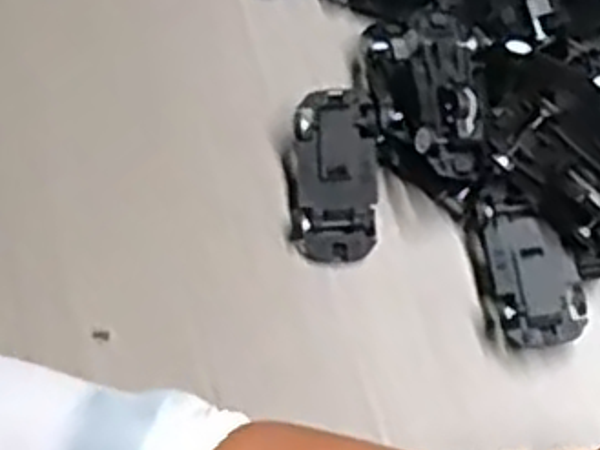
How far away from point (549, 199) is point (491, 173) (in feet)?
0.08

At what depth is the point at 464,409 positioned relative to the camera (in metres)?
0.39

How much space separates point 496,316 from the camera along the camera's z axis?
39.2 centimetres

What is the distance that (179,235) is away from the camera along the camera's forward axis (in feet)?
1.40

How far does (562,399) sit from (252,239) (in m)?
0.13

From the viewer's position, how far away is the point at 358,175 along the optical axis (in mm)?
412

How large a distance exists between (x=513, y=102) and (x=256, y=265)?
0.11 metres

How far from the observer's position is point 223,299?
41.5cm

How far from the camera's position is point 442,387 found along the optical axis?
389 millimetres

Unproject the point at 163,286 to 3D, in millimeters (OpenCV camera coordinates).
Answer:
(-51, 23, 422)

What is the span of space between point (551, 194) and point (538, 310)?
4.1 cm

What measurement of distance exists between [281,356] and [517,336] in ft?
0.28

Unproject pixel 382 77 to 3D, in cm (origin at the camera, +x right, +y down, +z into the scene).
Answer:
(3.2, -5.8, 42.9)

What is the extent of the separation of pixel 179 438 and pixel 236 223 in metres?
0.12

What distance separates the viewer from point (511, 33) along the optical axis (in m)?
0.41

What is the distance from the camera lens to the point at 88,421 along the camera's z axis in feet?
1.09

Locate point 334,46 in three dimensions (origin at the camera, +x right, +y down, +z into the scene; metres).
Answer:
(0.014, -0.073, 0.447)

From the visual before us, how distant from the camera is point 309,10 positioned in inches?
17.99
